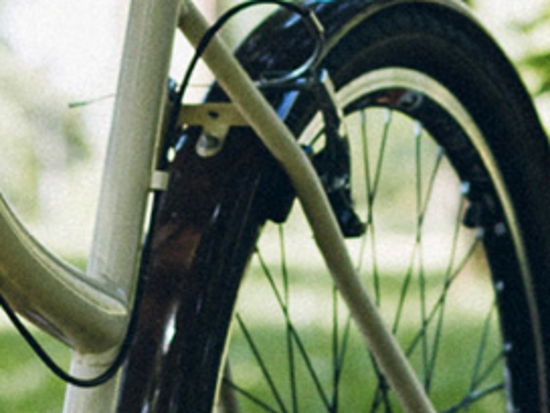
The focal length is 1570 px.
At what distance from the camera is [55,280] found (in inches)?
48.2

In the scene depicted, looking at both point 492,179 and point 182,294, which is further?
point 492,179

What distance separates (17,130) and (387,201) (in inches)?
560

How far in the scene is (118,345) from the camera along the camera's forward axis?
132 centimetres

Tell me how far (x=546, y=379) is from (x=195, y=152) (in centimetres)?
73

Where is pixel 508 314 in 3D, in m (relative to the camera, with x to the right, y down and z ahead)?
(0.31, 0.14, 2.06)

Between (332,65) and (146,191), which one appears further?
(332,65)

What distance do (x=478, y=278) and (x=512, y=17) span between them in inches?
141

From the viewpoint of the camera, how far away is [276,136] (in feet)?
5.03

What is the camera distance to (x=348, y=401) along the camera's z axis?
419 centimetres

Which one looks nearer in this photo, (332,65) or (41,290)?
(41,290)

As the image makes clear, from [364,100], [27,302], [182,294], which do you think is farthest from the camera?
[364,100]

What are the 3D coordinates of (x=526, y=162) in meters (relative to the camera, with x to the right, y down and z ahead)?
(0.32, -0.06, 2.00)

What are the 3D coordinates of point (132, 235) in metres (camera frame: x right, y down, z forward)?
(-0.12, 0.02, 1.35)

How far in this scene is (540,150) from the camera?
6.67 feet

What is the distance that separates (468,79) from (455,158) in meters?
0.10

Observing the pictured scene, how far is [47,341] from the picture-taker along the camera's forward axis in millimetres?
5729

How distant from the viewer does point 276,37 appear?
1690mm

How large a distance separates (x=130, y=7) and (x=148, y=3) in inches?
0.8

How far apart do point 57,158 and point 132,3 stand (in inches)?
1698

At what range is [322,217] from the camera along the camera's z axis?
1.62 meters

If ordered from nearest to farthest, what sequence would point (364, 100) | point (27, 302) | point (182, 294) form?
point (27, 302) → point (182, 294) → point (364, 100)

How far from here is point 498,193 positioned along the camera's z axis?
1978mm
